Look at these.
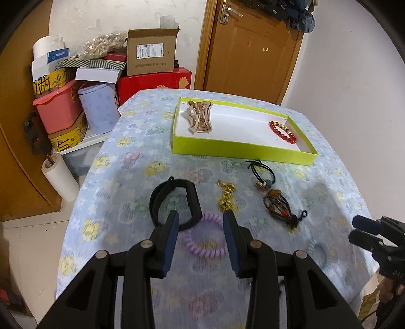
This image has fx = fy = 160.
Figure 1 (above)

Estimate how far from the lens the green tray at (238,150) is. around 23.0cm
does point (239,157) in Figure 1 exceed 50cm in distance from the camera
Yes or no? no
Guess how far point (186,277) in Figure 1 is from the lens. around 12.5cm
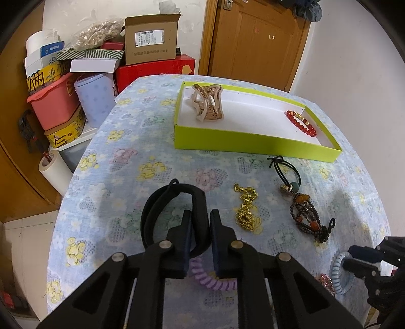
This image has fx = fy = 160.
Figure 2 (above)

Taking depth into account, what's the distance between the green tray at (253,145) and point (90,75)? around 69.3cm
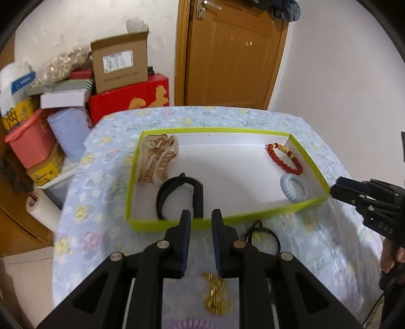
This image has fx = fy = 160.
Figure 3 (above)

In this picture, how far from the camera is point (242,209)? around 18.8cm
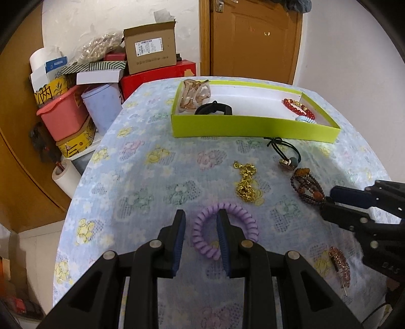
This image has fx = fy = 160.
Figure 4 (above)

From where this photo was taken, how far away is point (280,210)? around 13.0cm
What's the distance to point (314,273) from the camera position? around 4.7cm
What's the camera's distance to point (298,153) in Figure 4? around 17.6cm
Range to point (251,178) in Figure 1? around 22.1cm
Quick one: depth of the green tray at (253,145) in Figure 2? around 17.9cm
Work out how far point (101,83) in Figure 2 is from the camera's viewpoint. around 47.4cm
